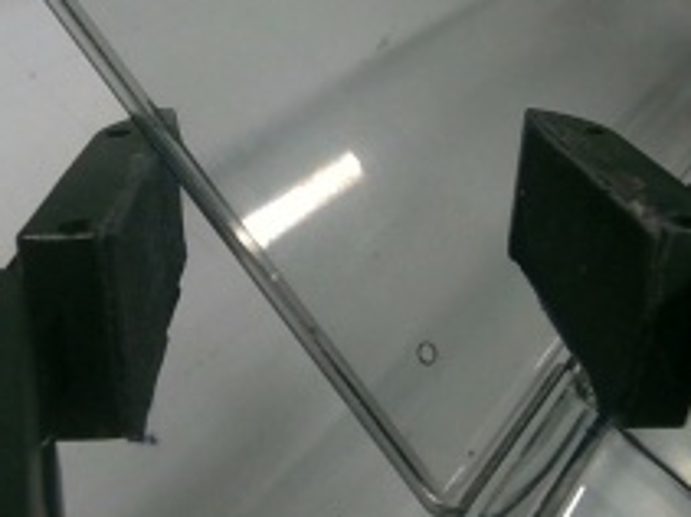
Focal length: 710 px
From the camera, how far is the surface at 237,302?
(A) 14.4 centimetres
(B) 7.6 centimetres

A

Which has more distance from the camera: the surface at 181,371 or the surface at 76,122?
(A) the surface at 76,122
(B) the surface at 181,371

A

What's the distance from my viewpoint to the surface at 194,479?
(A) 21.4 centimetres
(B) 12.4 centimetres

B

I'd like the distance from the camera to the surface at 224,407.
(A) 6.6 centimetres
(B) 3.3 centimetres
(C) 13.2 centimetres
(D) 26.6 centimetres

C

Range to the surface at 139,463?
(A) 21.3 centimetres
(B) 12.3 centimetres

B

